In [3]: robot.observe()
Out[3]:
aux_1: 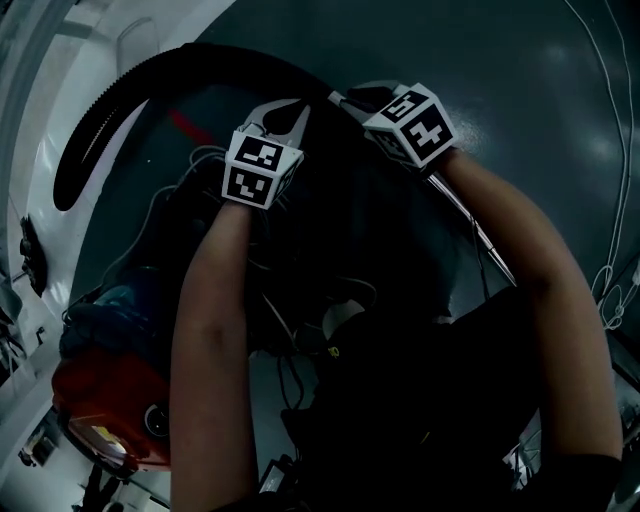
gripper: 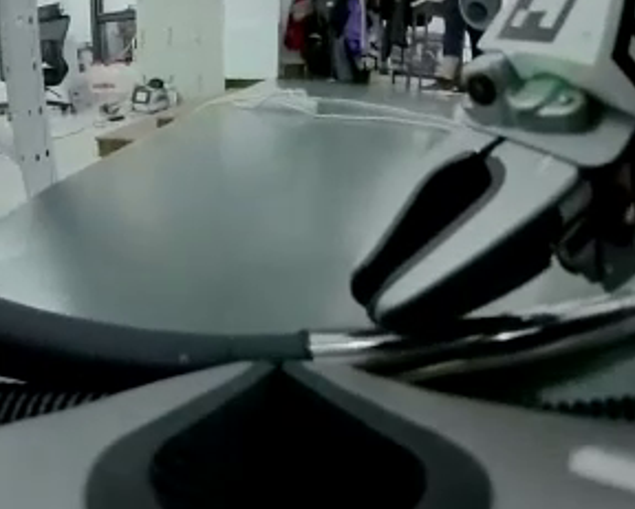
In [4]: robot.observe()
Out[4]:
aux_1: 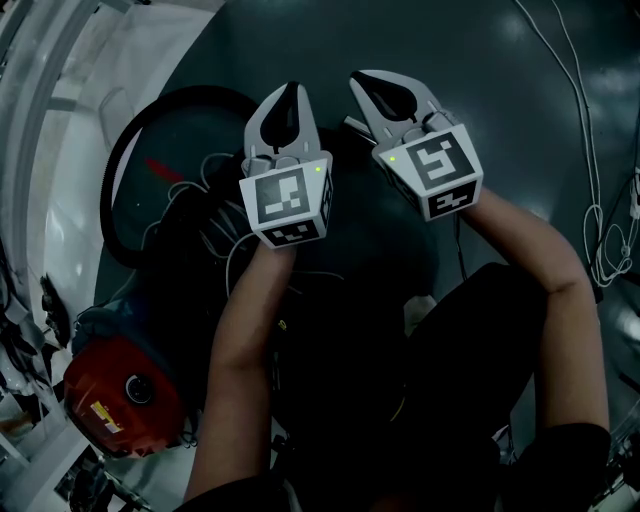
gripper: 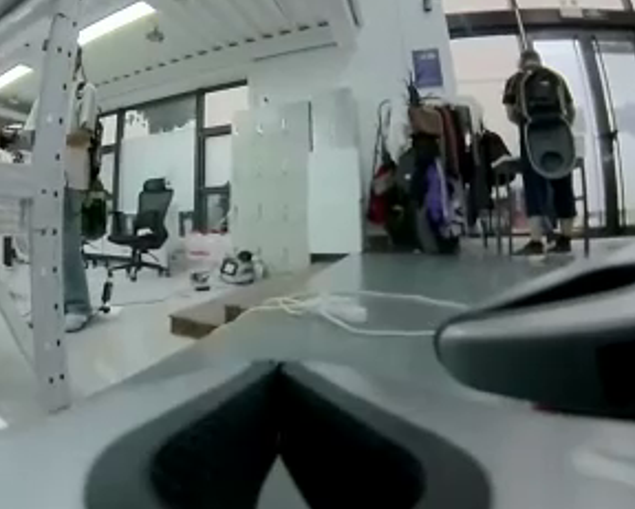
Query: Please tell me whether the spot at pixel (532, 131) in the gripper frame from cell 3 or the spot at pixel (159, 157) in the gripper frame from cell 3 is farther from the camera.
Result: the spot at pixel (159, 157) in the gripper frame from cell 3
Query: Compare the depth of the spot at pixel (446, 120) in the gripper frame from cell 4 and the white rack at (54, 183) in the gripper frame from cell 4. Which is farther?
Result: the spot at pixel (446, 120) in the gripper frame from cell 4
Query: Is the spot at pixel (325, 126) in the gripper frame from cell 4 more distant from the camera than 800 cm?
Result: no
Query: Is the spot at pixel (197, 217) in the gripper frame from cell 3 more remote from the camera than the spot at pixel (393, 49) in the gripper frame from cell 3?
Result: no
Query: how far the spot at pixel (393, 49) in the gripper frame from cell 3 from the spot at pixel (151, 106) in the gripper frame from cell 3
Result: 262 cm
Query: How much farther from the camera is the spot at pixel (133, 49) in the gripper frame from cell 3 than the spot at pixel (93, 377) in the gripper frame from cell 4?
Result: 213 cm
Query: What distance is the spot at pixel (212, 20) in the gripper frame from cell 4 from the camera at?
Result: 324 cm
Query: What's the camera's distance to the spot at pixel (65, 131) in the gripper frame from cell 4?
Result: 42 cm
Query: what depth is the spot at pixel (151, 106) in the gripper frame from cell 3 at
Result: 263 cm
